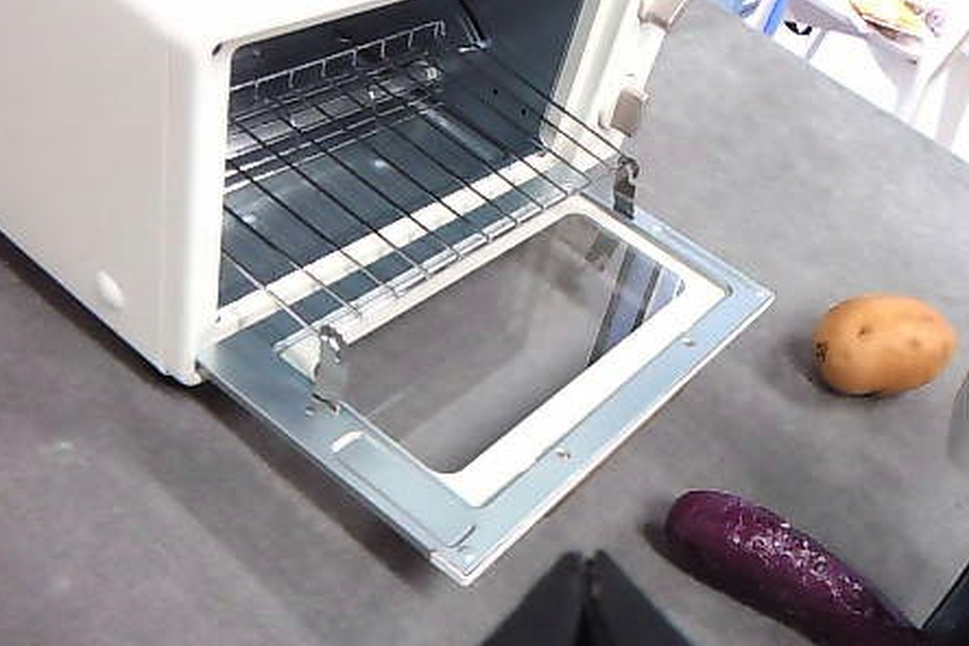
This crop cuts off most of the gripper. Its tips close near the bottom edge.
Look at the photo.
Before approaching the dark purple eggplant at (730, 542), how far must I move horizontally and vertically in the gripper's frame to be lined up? 2.7 inches right, 6.6 inches down
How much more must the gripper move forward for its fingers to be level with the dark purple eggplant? 12.4 inches
